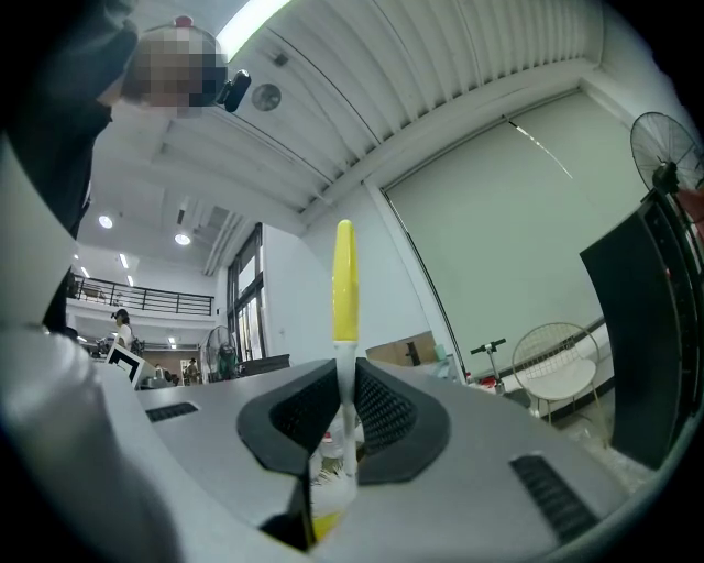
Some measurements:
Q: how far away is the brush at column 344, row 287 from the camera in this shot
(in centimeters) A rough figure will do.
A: 9cm
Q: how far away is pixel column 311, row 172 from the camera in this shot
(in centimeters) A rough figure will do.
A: 174cm
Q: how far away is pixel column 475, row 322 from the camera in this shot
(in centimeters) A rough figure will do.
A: 114cm
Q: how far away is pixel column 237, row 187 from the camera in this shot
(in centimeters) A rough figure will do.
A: 157cm
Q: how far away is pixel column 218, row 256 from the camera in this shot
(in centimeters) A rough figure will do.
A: 517cm
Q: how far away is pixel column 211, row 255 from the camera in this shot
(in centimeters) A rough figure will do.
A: 505cm
